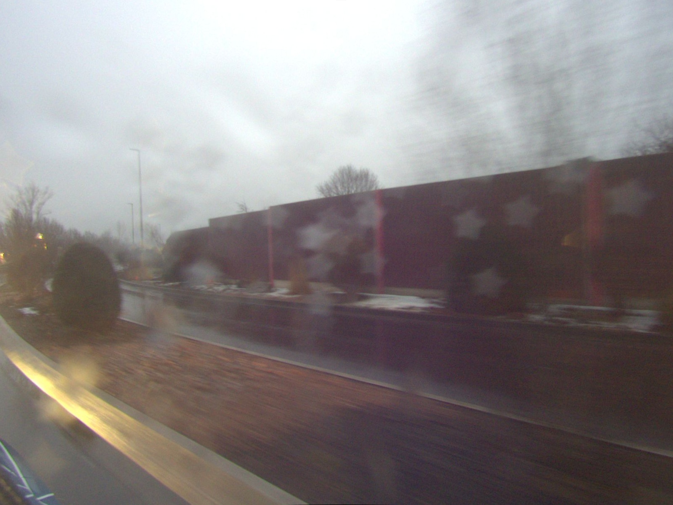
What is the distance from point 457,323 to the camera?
8.71 meters

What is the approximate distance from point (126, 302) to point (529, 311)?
7891 mm

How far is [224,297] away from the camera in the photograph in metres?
15.2

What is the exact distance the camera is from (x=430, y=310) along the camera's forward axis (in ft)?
32.1

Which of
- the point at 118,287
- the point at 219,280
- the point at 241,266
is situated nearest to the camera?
the point at 118,287

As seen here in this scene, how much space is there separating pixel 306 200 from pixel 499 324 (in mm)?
9118

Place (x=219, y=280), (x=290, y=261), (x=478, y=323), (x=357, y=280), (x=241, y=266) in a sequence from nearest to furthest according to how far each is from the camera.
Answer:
1. (x=478, y=323)
2. (x=357, y=280)
3. (x=290, y=261)
4. (x=241, y=266)
5. (x=219, y=280)

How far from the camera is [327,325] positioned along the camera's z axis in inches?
589

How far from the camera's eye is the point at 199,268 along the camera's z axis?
19867 millimetres

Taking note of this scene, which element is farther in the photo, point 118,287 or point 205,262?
point 205,262

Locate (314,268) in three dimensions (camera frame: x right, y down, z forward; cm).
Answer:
(-65, 46, 1270)

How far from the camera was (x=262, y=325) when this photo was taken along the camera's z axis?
17.9 meters

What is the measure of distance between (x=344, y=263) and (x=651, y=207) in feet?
34.4

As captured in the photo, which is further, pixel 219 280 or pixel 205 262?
pixel 219 280

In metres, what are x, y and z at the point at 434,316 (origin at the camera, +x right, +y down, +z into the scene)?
(2.15, 1.35, 9.15)

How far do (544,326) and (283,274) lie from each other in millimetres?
11000

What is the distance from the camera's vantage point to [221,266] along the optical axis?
21026 mm

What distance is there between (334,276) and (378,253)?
1.73m

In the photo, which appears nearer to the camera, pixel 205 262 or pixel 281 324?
pixel 281 324

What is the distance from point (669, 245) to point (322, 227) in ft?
43.7

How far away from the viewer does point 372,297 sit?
41.7ft

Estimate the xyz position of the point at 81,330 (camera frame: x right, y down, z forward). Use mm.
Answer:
(-4429, 1314, 7376)

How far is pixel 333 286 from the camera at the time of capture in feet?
40.8
